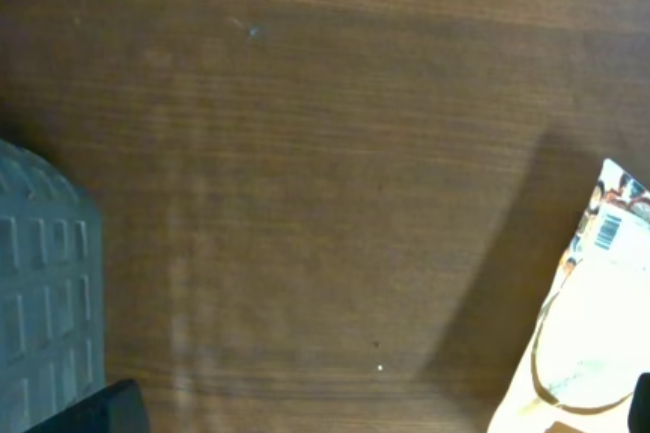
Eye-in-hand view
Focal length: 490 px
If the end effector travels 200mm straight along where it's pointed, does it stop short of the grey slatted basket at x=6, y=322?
no
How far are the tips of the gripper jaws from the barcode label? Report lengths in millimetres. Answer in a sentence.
The barcode label sits 271mm from the gripper's fingertips.
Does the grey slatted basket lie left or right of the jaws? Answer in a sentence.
For alignment with the grey slatted basket, the direction of travel is left.
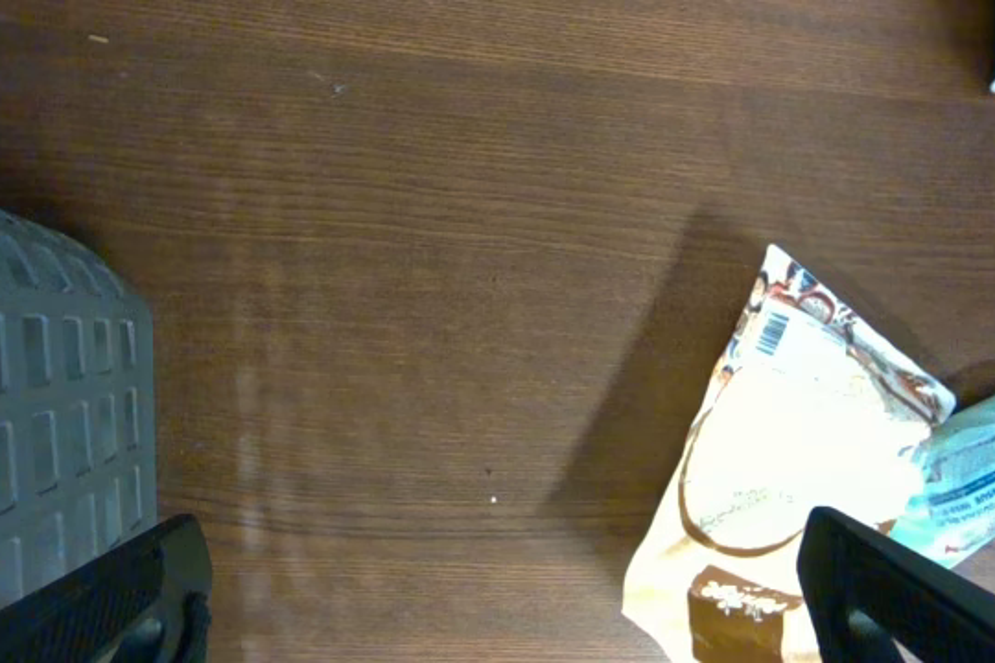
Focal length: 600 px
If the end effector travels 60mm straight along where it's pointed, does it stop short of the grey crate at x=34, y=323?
yes
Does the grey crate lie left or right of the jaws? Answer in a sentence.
For alignment with the grey crate, the direction of travel is left.
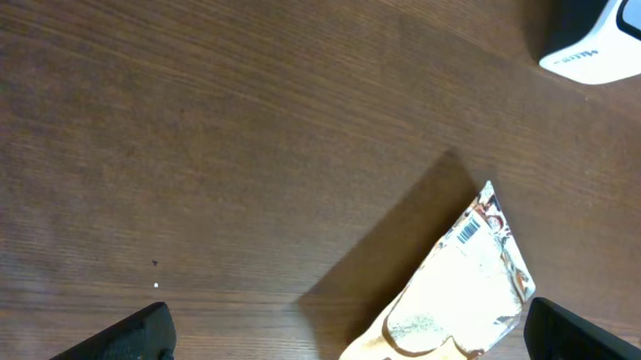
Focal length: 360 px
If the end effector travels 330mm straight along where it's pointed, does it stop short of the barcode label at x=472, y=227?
no
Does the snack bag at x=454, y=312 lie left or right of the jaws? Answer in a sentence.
For alignment with the snack bag at x=454, y=312, the direction of travel is right.
